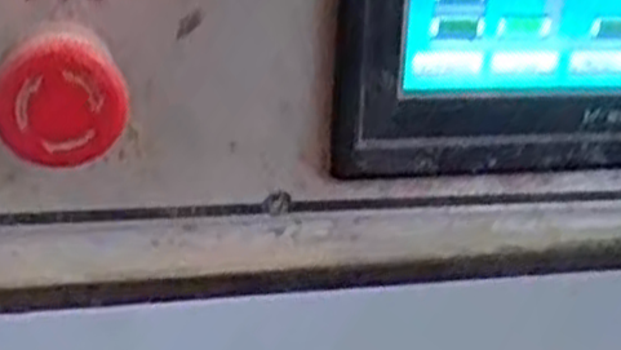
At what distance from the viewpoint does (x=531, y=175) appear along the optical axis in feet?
1.101

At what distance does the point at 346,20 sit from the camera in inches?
11.54

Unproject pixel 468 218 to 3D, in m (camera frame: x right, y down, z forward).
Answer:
(0.054, 0.015, 0.333)

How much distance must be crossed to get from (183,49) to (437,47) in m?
0.078

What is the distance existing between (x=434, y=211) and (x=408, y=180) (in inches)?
0.68

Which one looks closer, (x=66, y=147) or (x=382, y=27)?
(x=66, y=147)

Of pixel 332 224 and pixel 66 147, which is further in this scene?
pixel 332 224

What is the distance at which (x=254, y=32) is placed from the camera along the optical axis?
290 millimetres

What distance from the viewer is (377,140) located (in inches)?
12.14

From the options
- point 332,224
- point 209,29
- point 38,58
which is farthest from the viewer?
point 332,224

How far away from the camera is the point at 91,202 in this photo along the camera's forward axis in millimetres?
296

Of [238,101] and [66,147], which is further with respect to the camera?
[238,101]

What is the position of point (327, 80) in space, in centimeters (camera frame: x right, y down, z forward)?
(0.5, -2.9, 29.8)

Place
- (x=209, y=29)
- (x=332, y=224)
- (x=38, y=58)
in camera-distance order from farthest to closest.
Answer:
(x=332, y=224) > (x=209, y=29) > (x=38, y=58)

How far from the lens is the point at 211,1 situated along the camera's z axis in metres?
0.284

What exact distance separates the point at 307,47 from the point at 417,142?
48 mm

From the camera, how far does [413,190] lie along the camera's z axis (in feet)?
1.049

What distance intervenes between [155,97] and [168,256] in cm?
5.1

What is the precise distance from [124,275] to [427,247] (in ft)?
0.334

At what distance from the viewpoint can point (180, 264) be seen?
0.307 metres

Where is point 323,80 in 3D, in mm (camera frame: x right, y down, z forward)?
(4, -29, 298)

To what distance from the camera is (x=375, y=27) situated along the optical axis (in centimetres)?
29.5

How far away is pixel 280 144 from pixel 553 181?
0.100 m
